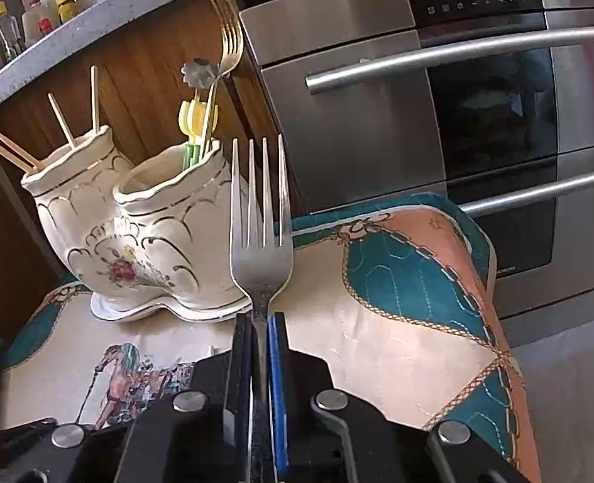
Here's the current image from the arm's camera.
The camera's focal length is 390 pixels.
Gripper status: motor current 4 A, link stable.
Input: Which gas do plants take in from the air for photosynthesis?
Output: Plants take in carbon dioxide for photosynthesis.
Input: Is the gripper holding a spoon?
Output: No, it is holding a fork.
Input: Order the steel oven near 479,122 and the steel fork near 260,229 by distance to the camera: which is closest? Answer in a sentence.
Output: In this photo, of the steel oven near 479,122 and the steel fork near 260,229, the one closer to the camera is the steel fork.
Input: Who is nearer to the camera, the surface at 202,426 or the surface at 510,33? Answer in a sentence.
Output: Of the surface at 202,426 and the surface at 510,33, the one in front from the camera's view is the surface at 202,426.
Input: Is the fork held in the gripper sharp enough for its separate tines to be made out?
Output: Yes, its four tines can be clearly made out.
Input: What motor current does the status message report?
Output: 4 A
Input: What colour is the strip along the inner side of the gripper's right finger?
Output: The strip is blue.
